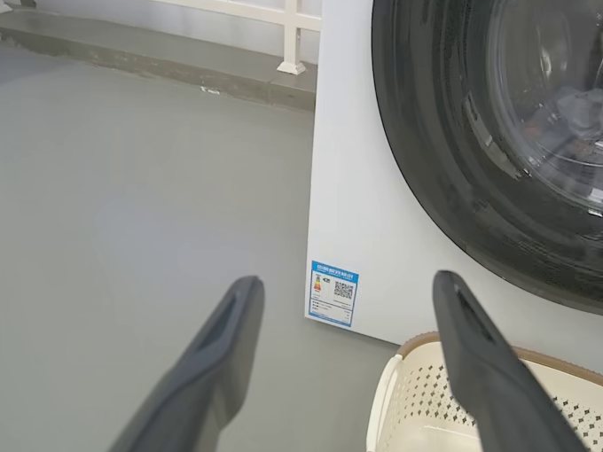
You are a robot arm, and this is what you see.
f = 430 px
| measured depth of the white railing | 103.7 cm |
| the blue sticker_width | 5.7 cm |
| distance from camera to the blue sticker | 53.2 cm |
